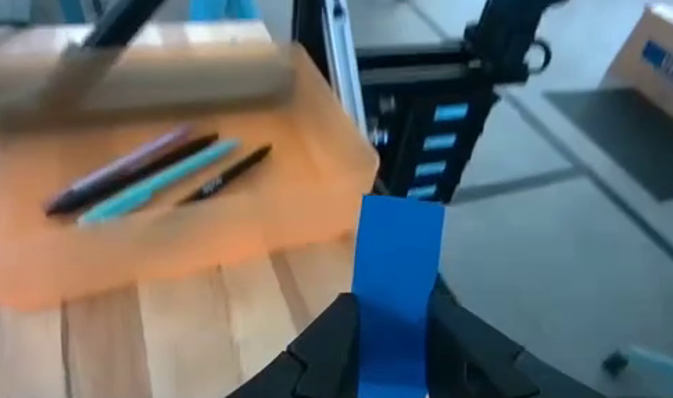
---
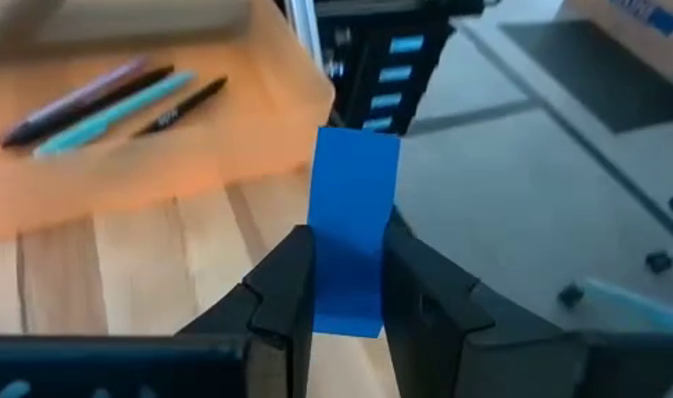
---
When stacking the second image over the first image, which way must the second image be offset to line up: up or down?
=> down
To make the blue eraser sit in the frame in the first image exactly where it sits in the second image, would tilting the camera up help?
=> no
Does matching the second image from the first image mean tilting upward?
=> no
